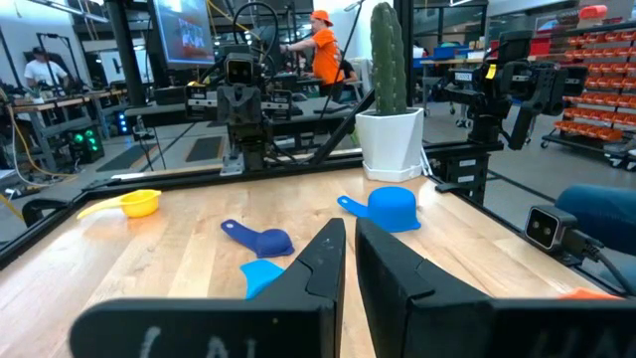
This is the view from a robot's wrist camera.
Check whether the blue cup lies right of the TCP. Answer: Yes
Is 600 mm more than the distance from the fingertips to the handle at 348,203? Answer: Yes
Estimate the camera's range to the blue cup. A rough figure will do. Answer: I'd estimate 471 mm.
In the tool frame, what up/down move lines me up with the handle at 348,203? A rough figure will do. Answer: Go 169 mm down.
